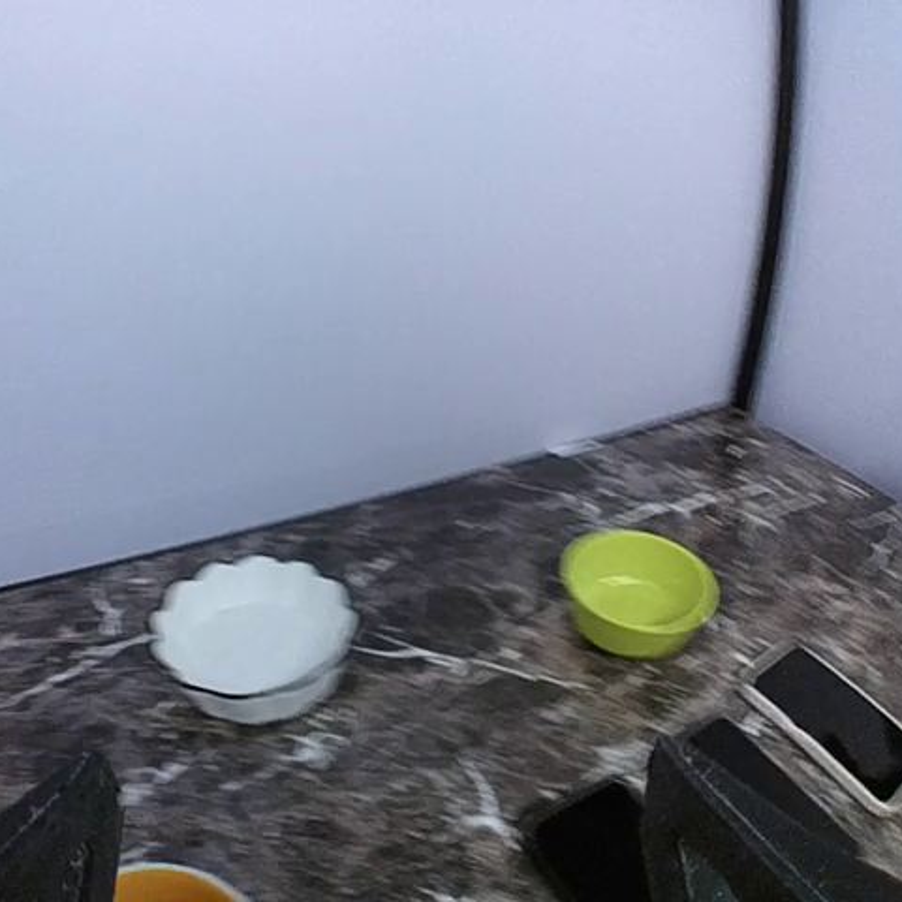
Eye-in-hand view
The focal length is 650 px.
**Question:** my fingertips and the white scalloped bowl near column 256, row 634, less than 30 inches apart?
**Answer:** yes

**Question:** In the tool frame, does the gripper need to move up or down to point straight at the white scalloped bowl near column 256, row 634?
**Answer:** It's down in the gripper's frame.

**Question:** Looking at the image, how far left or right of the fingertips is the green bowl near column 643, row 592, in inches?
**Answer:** Just about 8.4 inches to the right.

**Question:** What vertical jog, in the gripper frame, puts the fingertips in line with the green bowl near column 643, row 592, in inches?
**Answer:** Move 8.1 inches down.

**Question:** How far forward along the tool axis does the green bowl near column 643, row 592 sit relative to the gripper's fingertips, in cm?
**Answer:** 32.6 centimetres.

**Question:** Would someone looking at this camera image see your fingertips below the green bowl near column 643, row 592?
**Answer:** Yes.

